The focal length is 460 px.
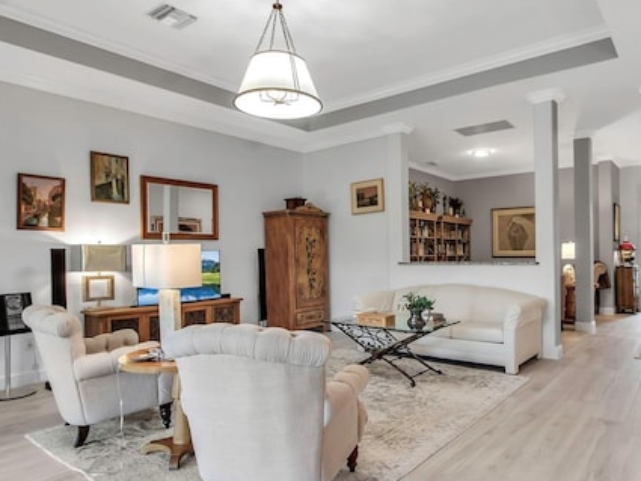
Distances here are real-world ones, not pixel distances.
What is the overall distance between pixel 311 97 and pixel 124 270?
3.06 metres

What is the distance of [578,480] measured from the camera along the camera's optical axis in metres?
2.21

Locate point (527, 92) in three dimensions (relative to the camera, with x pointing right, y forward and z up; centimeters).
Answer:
(221, 481, 157)

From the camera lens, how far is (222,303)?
562 cm

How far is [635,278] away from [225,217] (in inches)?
303

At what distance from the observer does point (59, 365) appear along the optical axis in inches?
120

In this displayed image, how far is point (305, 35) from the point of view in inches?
167

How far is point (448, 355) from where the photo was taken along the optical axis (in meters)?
4.78

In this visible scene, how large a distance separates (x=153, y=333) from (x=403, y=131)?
3922 mm

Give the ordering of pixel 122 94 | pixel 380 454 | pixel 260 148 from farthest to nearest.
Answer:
pixel 260 148 → pixel 122 94 → pixel 380 454

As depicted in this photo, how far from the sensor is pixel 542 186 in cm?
487

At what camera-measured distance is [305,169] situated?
7.39 metres

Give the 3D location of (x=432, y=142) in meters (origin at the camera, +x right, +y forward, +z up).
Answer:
(1.76, 7.16, 1.52)

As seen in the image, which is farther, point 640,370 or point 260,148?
point 260,148

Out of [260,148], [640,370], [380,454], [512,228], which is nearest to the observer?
[380,454]

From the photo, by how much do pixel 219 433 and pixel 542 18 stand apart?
3927mm

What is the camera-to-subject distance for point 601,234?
320 inches

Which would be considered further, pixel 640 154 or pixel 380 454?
pixel 640 154

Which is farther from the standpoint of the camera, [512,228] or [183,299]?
[512,228]

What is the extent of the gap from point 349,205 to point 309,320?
1743 mm

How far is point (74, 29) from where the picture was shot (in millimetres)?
4275

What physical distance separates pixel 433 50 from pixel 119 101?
10.9 feet

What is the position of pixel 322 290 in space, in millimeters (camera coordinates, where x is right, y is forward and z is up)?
(43, 6810, -739)
